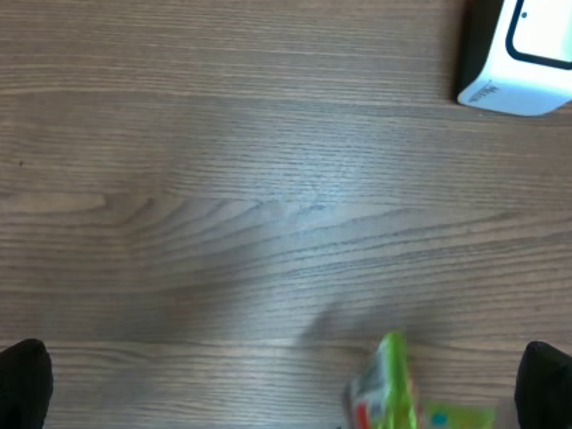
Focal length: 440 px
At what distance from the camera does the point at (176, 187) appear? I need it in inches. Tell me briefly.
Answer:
The camera is separated from the point at (176, 187) by 14.9 in.
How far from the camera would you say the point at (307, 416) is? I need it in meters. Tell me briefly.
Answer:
The range from the camera to the point at (307, 416) is 0.391 m.
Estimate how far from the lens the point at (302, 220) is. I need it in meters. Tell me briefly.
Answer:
The depth of the point at (302, 220) is 0.393 m.
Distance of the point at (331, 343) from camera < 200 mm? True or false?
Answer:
false
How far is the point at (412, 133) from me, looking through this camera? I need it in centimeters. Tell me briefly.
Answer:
The point at (412, 133) is at a depth of 40.7 cm.
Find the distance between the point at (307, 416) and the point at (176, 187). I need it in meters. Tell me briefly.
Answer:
The 3D distance between the point at (307, 416) and the point at (176, 187) comes to 0.230 m.
